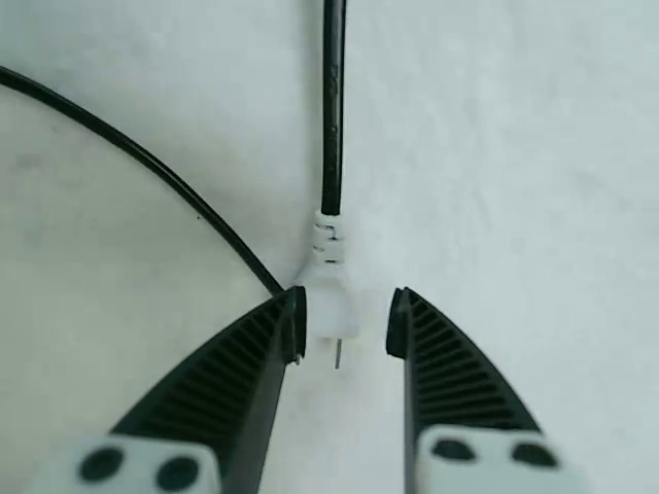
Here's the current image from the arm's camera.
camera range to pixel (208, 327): 15.6 cm.
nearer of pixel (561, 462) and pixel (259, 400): Pixel (561, 462).
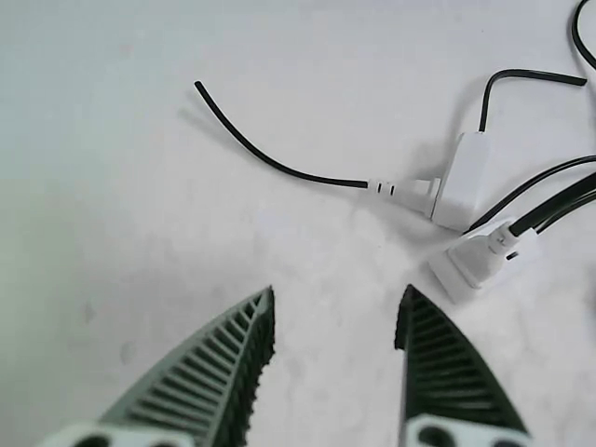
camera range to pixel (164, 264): 22.8 cm.
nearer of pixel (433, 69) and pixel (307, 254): Pixel (307, 254).
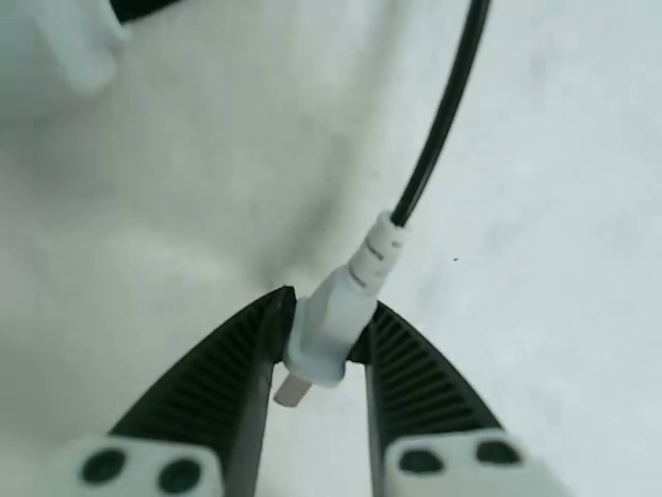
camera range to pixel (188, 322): 14.3 cm.
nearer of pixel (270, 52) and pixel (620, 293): Pixel (270, 52).
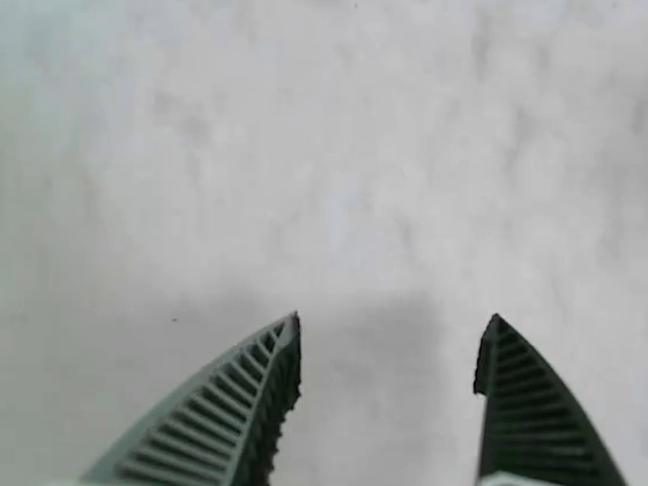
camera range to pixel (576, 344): 13.4 cm.
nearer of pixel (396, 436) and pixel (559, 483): Pixel (559, 483).
